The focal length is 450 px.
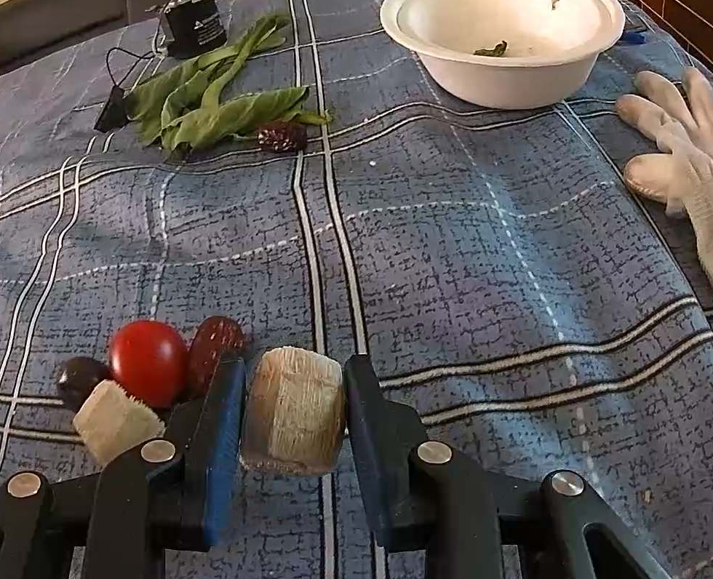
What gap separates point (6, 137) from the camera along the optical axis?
1.085 ft

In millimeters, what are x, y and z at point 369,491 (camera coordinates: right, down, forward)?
(4, 40, 83)

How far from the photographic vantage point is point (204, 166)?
23.0 cm

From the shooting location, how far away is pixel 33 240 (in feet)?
0.70

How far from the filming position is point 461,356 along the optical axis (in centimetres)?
14.8

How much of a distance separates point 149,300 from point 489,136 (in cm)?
18.7

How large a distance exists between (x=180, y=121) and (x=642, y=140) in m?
0.28

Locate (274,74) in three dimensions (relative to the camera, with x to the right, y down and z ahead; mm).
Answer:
(-57, -158, 299)

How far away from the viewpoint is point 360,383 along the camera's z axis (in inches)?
4.25

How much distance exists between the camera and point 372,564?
11.3 centimetres

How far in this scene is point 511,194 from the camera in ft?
0.63

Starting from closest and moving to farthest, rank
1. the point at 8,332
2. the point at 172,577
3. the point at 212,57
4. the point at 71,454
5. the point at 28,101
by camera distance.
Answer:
the point at 172,577, the point at 71,454, the point at 8,332, the point at 212,57, the point at 28,101

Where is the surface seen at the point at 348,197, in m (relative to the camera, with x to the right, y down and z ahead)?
(-0.003, -0.040, 0.192)

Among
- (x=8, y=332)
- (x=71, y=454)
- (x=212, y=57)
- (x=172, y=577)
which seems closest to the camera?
(x=172, y=577)

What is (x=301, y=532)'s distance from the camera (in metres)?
0.12

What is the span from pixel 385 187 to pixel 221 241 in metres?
0.08

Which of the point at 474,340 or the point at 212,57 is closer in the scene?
the point at 474,340

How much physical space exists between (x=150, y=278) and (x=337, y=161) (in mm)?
109

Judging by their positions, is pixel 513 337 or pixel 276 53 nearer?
pixel 513 337

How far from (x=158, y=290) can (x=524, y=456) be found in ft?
0.52

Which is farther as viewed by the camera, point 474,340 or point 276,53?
point 276,53

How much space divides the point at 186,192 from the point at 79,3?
50.65 inches

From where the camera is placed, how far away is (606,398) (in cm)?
13.1
